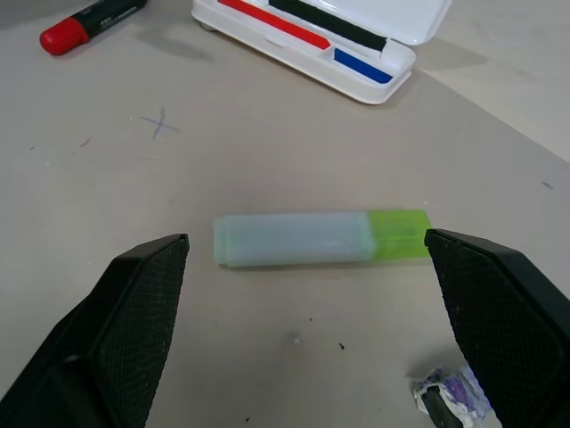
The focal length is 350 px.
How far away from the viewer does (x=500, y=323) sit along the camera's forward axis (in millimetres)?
68

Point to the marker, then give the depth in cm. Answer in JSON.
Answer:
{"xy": [316, 238], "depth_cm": 16.6}

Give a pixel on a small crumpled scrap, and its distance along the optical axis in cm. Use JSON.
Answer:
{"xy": [450, 401], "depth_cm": 12.5}

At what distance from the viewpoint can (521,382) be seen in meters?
0.063

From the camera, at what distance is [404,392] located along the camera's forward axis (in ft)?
0.458

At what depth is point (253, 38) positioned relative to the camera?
260mm

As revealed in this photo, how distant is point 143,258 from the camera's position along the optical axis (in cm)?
7.5

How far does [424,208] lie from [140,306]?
0.582 feet

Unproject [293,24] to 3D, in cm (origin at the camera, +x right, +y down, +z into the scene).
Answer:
(1.0, -15.2, 27.9)

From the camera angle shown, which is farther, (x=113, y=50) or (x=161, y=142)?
(x=113, y=50)

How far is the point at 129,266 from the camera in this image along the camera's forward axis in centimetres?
7.2

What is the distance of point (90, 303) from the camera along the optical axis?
0.063 meters

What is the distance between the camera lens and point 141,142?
21.3cm

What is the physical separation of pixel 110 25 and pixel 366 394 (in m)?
0.306

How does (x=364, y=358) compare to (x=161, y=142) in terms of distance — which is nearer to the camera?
(x=364, y=358)

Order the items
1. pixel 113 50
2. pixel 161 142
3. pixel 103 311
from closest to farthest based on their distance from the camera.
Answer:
pixel 103 311 → pixel 161 142 → pixel 113 50

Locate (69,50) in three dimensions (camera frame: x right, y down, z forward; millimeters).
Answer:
(-159, -122, 258)

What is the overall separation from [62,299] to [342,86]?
0.714 feet

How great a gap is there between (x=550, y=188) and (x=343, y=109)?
14.8 centimetres
